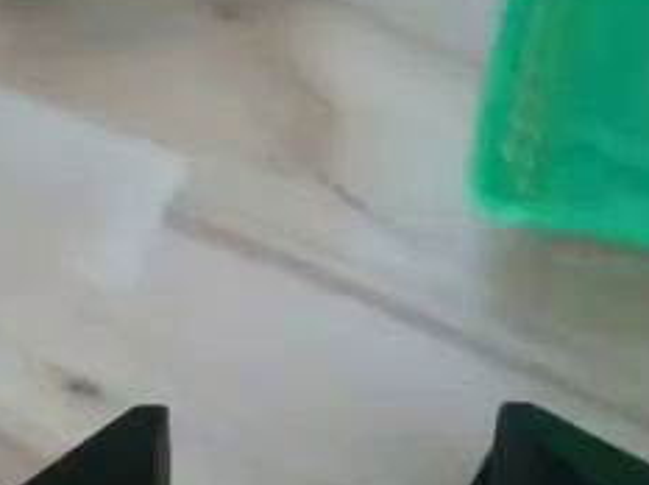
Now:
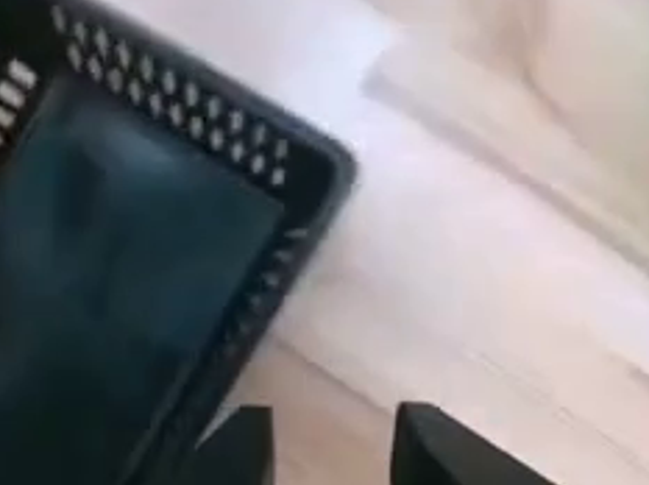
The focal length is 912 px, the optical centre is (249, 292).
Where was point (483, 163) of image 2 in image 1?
[295, 278]
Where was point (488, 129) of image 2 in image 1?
[295, 242]
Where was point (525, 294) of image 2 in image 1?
[362, 410]
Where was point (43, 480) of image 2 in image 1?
out of view
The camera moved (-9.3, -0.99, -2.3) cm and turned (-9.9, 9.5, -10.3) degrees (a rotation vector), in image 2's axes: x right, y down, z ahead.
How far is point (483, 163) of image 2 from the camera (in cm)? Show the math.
Match in image 1: (295, 278)
Lens distortion: small
Without the rotation = (295, 278) rotated by (9.9, -9.5, 10.3) degrees = (159, 113)
Shift in x = 159 - 483 = -324 px
Pixels from centre = 159 - 249 = -90 px
Depth = (focal length * move right - pixels from centre * move ahead) / shift = (912 * (-9.3) - (-90) * (-2.3)) / (-324) = (-8481.6 - 207) / (-324) = -8688.6 / (-324) = 26.8 cm
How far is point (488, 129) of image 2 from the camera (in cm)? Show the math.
Match in image 1: (295, 242)
Lens distortion: small
Without the rotation = (295, 242) rotated by (9.9, -9.5, 10.3) degrees = (166, 76)
Shift in x = 166 - 488 = -322 px
Pixels from centre = 166 - 249 = -83 px
Depth = (focal length * move right - pixels from centre * move ahead) / shift = (912 * (-9.3) - (-83) * (-2.3)) / (-322) = (-8481.6 - 190.9) / (-322) = -8672.5 / (-322) = 26.9 cm
